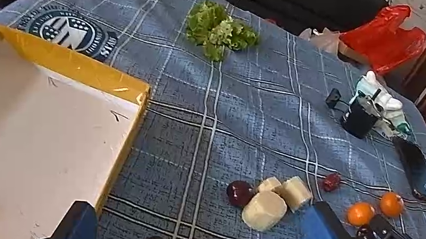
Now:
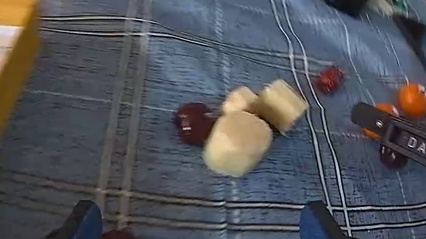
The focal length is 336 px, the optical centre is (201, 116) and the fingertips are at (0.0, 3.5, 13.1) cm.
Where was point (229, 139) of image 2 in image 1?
[260, 206]
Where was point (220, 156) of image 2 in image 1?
[253, 216]
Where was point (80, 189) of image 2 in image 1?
[165, 217]
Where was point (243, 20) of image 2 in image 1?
[278, 130]
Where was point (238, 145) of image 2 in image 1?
[266, 210]
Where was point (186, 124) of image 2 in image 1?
[235, 193]
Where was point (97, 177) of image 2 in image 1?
[176, 213]
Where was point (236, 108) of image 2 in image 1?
[267, 189]
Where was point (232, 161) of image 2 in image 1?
[260, 220]
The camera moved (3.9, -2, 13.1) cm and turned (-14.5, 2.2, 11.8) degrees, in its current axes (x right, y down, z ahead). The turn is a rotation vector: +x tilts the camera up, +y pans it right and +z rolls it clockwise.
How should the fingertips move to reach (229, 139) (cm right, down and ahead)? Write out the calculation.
Match in image 1: (260, 206)
Lens distortion: too large to triangulate
Depth by eye ≈ 20.2 cm
Right of the camera = (x - centre x) · depth / focal length = (229 - 201) · 20.2 / 336 = 1.7 cm
Down from the camera = (y - centre y) · depth / focal length = (139 - 116) · 20.2 / 336 = 1.4 cm
From the fingertips = (right, down, depth) - fingertips = (1.7, 1.4, 20.2) - (0.0, 3.5, 13.1) = (1.7, -2.1, 7.1) cm
Would the fingertips close on that exact spot? no
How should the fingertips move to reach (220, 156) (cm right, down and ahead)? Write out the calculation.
Match in image 1: (253, 216)
Lens distortion: too large to triangulate
Depth by eye ≈ 20.8 cm
Right of the camera = (x - centre x) · depth / focal length = (220 - 201) · 20.8 / 336 = 1.2 cm
Down from the camera = (y - centre y) · depth / focal length = (156 - 116) · 20.8 / 336 = 2.5 cm
From the fingertips = (right, down, depth) - fingertips = (1.2, 2.5, 20.8) - (0.0, 3.5, 13.1) = (1.2, -1.0, 7.7) cm
Would the fingertips close on that exact spot? no
